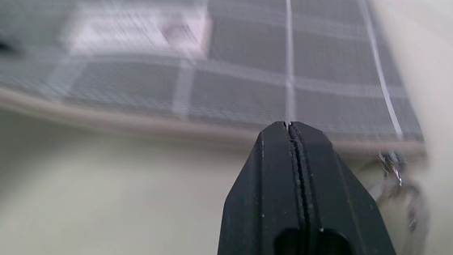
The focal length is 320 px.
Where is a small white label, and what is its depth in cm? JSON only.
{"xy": [99, 29], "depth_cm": 13.6}
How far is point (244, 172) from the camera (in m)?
0.07
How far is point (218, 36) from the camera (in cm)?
13.6
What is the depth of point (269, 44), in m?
0.14
